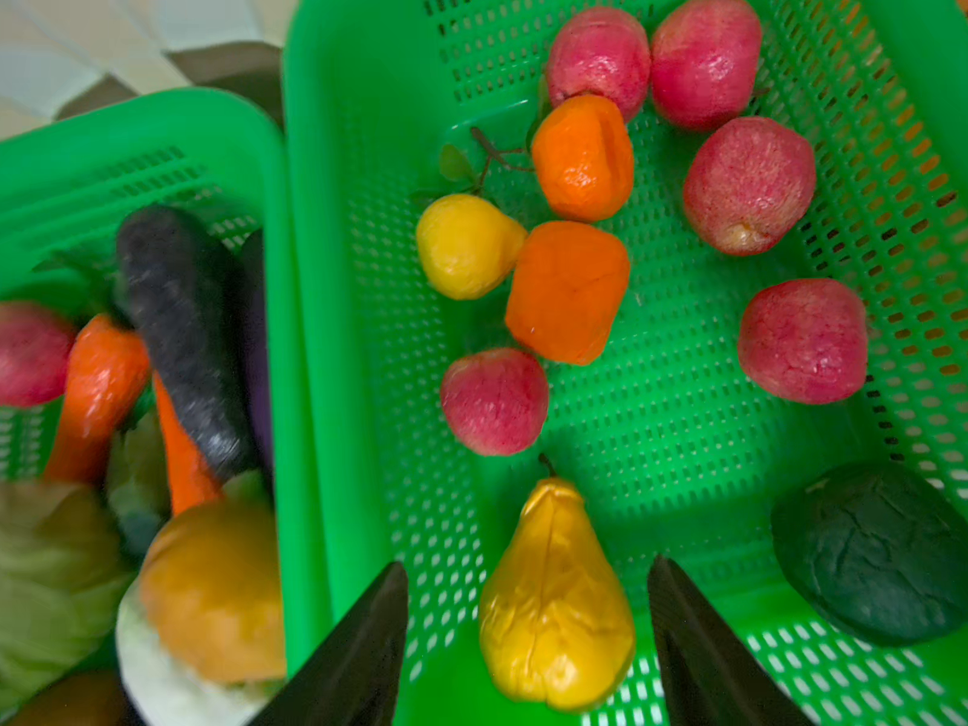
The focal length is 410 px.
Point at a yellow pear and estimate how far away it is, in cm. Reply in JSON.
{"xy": [553, 597], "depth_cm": 15.9}
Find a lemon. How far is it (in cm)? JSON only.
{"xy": [465, 246], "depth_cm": 20.4}
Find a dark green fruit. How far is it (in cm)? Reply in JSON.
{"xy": [882, 552], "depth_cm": 14.8}
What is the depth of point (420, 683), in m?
0.14
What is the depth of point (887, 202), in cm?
17.6
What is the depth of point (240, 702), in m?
0.18
